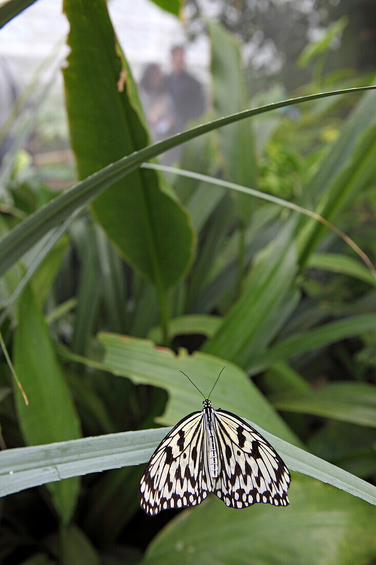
[request] Let me know the depth of the butterfly at [213, 464].
[1] 414 millimetres
[2] 277 millimetres
[reply] 1
[request] Identify whichever of point [238, 426] and point [44, 466] lies farther from the camera.
[1] point [44, 466]
[2] point [238, 426]
[reply] 1
[request] The butterfly at [213, 464] is how far from point [185, 467]?
[1] 3 millimetres
[2] 13 millimetres
[3] 6 millimetres
[4] 25 millimetres
[reply] 4
[request] What is the distance between point [44, 466] and point [194, 431], measured point to point?
[1] 243 millimetres
[2] 341 millimetres
[3] 173 millimetres
[4] 123 millimetres
[reply] 3
